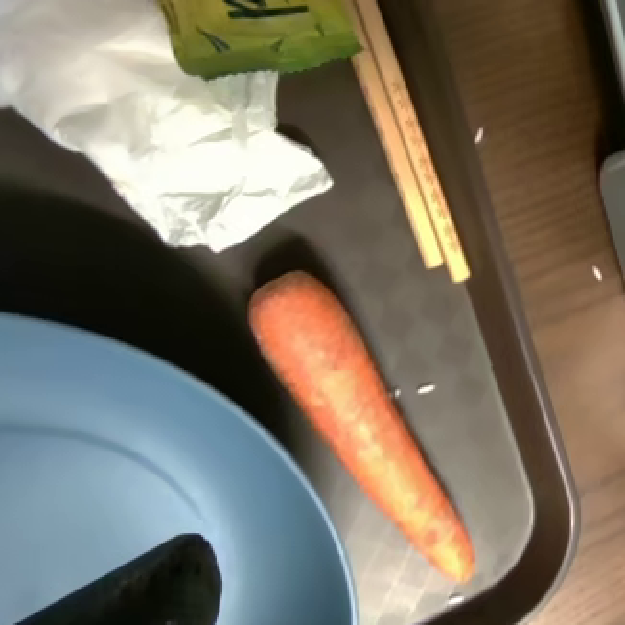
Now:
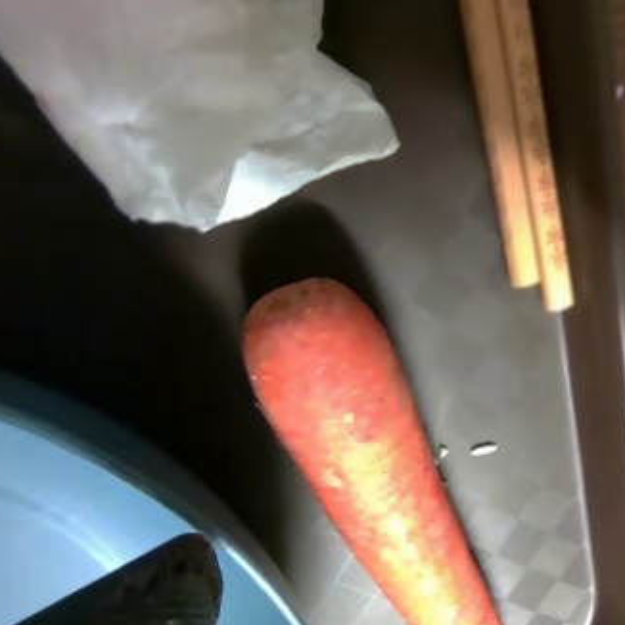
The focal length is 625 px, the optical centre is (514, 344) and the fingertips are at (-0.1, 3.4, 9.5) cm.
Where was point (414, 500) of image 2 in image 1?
[373, 412]
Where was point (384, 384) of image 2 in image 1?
[342, 331]
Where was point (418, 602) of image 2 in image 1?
[388, 491]
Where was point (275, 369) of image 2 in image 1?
[271, 327]
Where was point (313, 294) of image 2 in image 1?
[289, 279]
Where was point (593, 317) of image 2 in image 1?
[487, 284]
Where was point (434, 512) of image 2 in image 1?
[389, 421]
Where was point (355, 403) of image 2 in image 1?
[324, 344]
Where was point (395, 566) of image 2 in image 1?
[368, 462]
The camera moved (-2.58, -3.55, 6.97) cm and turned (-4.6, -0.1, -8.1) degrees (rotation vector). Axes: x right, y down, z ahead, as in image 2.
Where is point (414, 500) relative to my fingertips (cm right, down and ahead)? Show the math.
Same point in image 1: (373, 412)
Lens distortion: small
Corrected for the turn = (373, 412) rotated by (4.6, 0.1, 8.1) degrees = (370, 341)
Disparity in y = 341 - 500 = -159 px
Pixels from centre = 341 - 344 = -3 px
Depth = (focal length × move down - pixels from centre × move ahead) / disparity = (625 × (-3.55) - (-3) × 6.97) / (-159) = (-2218.75 - (-20.91)) / (-159) = -2197.84 / (-159) = 13.8 cm
Right of the camera = (x - centre x) × depth / focal length = (414 - 514) × 13.8 / 625 = -2.2 cm
Down from the camera = (y - centre y) × depth / focal length = (500 - 344) × 13.8 / 625 = 3.4 cm
Offset = (right, down, depth) - fingertips = (-2.2, 3.4, 13.8) - (-0.1, 3.4, 9.5) = (-2.1, 0.0, 4.3) cm
If I closed now, would that point be between the fingertips? no
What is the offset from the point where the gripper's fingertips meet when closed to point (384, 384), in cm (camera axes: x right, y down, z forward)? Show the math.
Same point in image 1: (342, 331)
Lens distortion: small
Corrected for the turn = (342, 331) rotated by (4.6, 0.1, 8.1) degrees = (349, 257)
Disparity in y = 257 - 384 = -127 px
Pixels from centre = 257 - 344 = -87 px
Depth = (focal length × move down - pixels from centre × move ahead) / disparity = (625 × (-3.55) - (-87) × 6.97) / (-127) = (-2218.75 - (-606.39)) / (-127) = -1612.36 / (-127) = 12.7 cm
Right of the camera = (x - centre x) × depth / focal length = (384 - 514) × 12.7 / 625 = -2.6 cm
Down from the camera = (y - centre y) × depth / focal length = (384 - 344) × 12.7 / 625 = 0.8 cm
Offset = (right, down, depth) - fingertips = (-2.6, 0.8, 12.7) - (-0.1, 3.4, 9.5) = (-2.5, -2.6, 3.2) cm
If I closed now, would that point be between the fingertips? no
